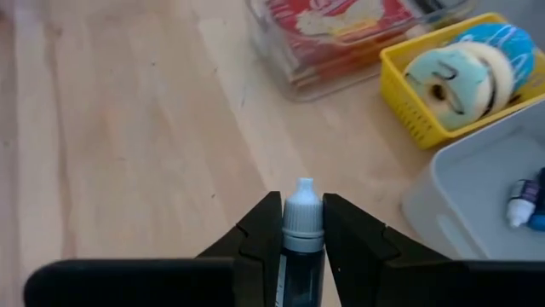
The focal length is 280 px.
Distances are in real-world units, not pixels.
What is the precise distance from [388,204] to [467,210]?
76 millimetres

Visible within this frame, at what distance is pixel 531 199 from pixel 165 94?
0.397m

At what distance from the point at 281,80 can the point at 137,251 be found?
242mm

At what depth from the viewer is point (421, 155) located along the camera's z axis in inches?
11.63

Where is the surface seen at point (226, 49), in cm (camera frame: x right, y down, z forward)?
(-6.2, -13.8, 36.4)

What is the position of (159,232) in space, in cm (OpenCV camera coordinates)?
(-10.9, 7.5, 26.4)

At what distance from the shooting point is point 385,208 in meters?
0.272

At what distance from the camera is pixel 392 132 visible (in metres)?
0.308

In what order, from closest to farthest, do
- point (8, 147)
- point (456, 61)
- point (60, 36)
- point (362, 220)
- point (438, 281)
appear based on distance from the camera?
point (438, 281), point (362, 220), point (456, 61), point (8, 147), point (60, 36)

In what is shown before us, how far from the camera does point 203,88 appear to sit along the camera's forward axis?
33.7 centimetres

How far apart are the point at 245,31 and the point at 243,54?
1.66 inches

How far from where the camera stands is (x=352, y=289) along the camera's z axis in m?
0.075

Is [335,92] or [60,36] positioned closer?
[335,92]

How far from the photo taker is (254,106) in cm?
32.5

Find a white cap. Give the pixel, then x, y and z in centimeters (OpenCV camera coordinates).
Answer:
(303,205), at (1.1, 1.8, 9.8)

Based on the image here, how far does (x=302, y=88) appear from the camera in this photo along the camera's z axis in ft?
1.065

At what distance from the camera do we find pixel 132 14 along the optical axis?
39.5 cm

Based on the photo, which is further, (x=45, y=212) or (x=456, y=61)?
(x=45, y=212)
